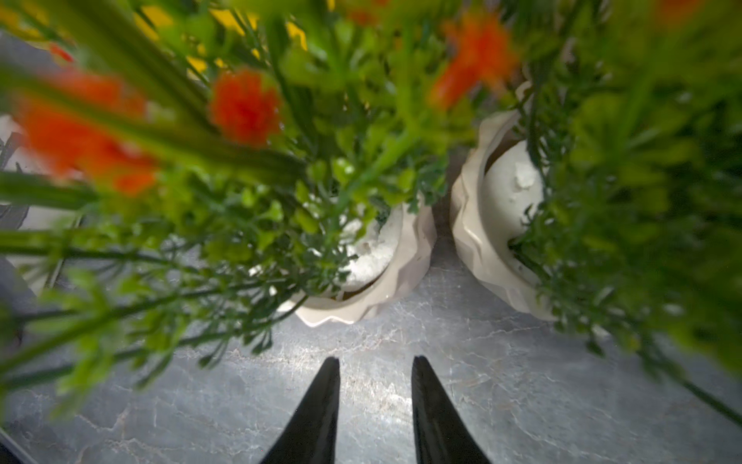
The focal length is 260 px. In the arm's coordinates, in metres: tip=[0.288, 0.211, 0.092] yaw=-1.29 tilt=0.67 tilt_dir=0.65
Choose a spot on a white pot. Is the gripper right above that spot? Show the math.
White pot: pixel (400, 277)
Where the gripper would land: (407, 327)
Offset right in the image ≈ 0.009 m, after correcting for the viewing angle (in raw pixels, the point is left of the landing spot)
Offset up in the image ≈ 0.032 m
Image right, in the arm's axes = (cos(yaw), sin(yaw)) = (cos(-1.29), sin(-1.29)) = (0.277, -0.961)
Image up, in the arm's axes = (-sin(yaw), cos(yaw)) = (0.961, 0.277)
Move = offset right * image right + offset up * image up = 0.009 * (0.277, -0.961) + 0.032 * (0.961, 0.277) = (0.033, 0.000) m
Goal = tip + move = (0.288, 0.211) + (0.033, 0.000) = (0.321, 0.211) m
Distance to move = sqrt(0.033^2 + 0.000^2) = 0.033 m
Lined up (within 0.02 m)? 0.033 >= 0.02, so no
